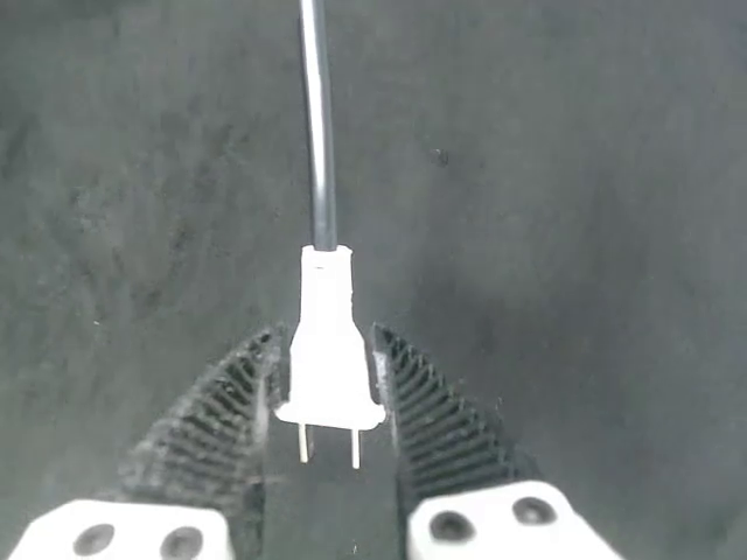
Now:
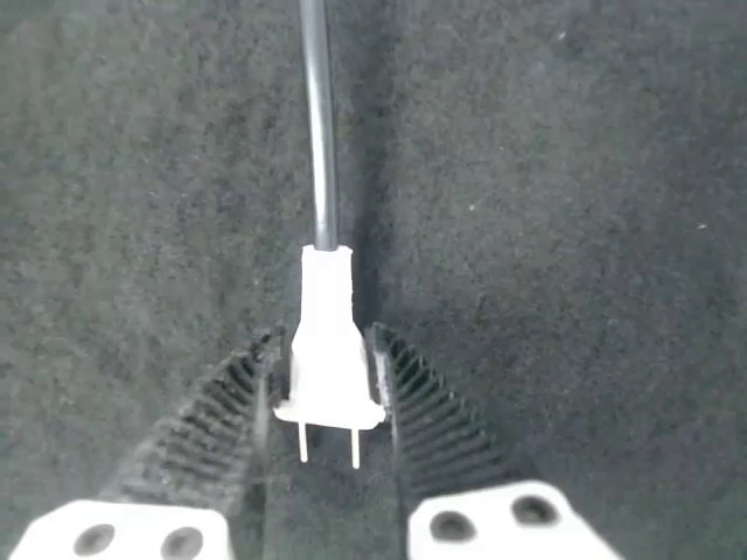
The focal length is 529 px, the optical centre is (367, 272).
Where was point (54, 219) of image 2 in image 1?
[70, 153]
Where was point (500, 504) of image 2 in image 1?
on the gripper
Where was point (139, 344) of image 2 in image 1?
[105, 259]
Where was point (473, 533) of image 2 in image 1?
on the gripper
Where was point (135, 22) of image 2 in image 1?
[174, 42]
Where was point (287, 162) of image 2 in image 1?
[250, 167]
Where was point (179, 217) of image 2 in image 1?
[163, 180]
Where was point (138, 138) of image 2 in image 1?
[151, 118]
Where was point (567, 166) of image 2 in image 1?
[424, 225]
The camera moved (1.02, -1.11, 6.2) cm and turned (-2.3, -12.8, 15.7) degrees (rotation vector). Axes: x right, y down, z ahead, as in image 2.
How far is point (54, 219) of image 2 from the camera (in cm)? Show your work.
In image 1: (70, 153)
Lens distortion: small
Corrected for the turn = (70, 153) rotated by (2.3, 12.8, -15.7) degrees = (186, 206)
Parallax in x = 186 − 54 = 132 px
Pixels from centre = 186 − 367 = -181 px
Depth = (focal length × move right − pixels from centre × move ahead) ÷ parallax = (529 × 1.02 − (-181) × 6.2) ÷ 132 = (539.58 − (-1122.2)) ÷ 132 = 1661.78 ÷ 132 = 12.6 cm
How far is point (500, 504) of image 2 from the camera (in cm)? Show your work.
In image 1: it moves with the camera, so can't triangulate
Depth ≈ 7.6 cm
